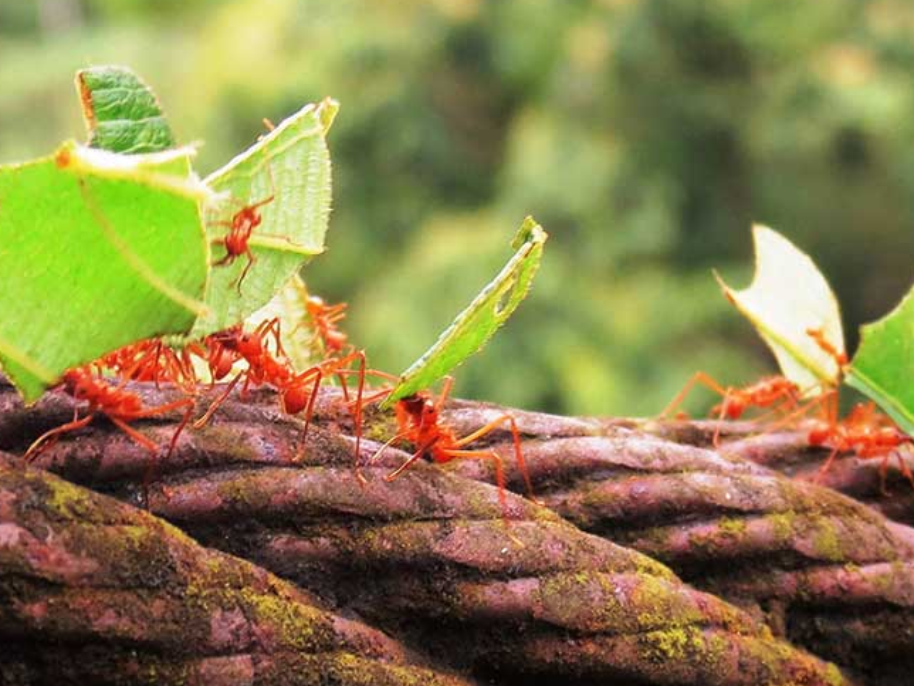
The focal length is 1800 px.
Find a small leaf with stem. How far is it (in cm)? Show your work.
Position in the image: (478, 316)
Edges: (396, 402), (545, 235)
Size in pixels = sqrt((545 - 396)^2 + (402 - 235)^2) = 224 px
Real size ≈ 1.2 cm
Distance = focal length * real size / size in pixels = 1800 * 1.2 / 224 = 9.6 cm
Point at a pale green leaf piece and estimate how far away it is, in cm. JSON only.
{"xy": [87, 259], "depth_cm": 8.6}
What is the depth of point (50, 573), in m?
0.09
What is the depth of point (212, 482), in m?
0.09
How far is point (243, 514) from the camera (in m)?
0.09
